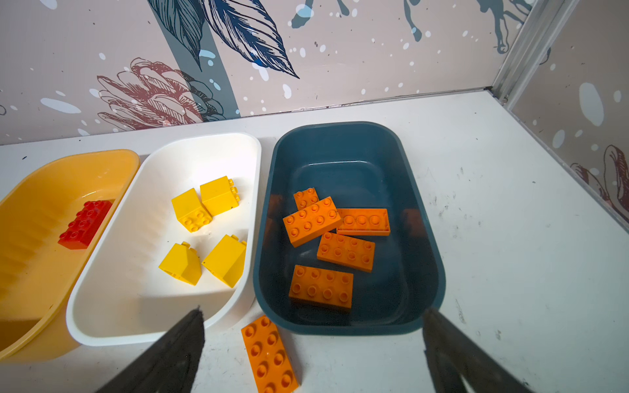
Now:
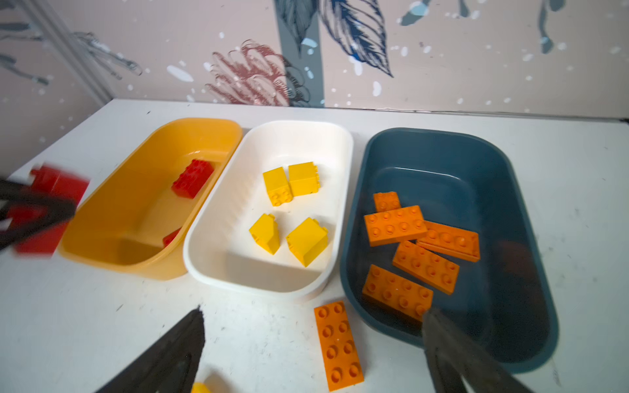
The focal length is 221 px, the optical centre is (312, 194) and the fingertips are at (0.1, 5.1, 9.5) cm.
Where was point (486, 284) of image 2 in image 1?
[398, 253]
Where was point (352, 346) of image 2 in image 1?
[283, 355]
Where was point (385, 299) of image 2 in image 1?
[310, 296]
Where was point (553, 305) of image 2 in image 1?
[439, 254]
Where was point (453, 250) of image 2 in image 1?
[368, 230]
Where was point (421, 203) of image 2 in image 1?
[338, 193]
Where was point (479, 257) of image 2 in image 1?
[390, 230]
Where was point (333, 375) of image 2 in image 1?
[266, 392]
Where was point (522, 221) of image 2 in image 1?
[412, 190]
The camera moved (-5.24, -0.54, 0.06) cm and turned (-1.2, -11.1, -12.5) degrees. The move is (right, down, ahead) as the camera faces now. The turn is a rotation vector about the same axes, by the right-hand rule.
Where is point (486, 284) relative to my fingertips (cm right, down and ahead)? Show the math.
Match in image 1: (398, 253)
Lens distortion: small
With the camera's turn undone = (398, 253) rotated by (1.2, 11.1, 12.5) degrees = (434, 277)
Disparity in x = 434 − 486 = -52 px
Pixels from centre = 434 − 312 = 122 px
Depth = (focal length × move right − pixels from centre × move ahead) ÷ disparity = (221 × (-5.24) − 122 × 0.06) ÷ (-52) = (-1158.04 − 7.32) ÷ (-52) = -1165.36 ÷ (-52) = 22.4 cm
Right of the camera ≈ 17.6 cm
Down from the camera ≈ 8.6 cm
Offset = (right, down, depth) − fingertips = (17.6, 8.6, 22.4) − (0.1, 5.1, 9.5) = (17.5, 3.5, 12.9) cm
Between the fingers? no
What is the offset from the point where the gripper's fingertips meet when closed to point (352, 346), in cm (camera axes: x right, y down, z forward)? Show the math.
Match in image 1: (283, 355)
Lens distortion: small
With the camera's turn undone = (283, 355) rotated by (1.2, 11.1, 12.5) degrees = (293, 340)
Disparity in x = 293 − 352 = -59 px
Pixels from centre = 293 − 312 = -19 px
Depth = (focal length × move right − pixels from centre × move ahead) ÷ disparity = (221 × (-5.24) − (-19) × 0.06) ÷ (-59) = (-1158.04 − (-1.14)) ÷ (-59) = -1156.9 ÷ (-59) = 19.6 cm
Right of the camera ≈ 3.6 cm
Down from the camera ≈ 12.6 cm
Offset = (right, down, depth) − fingertips = (3.6, 12.6, 19.6) − (0.1, 5.1, 9.5) = (3.5, 7.5, 10.1) cm
Between the fingers? no
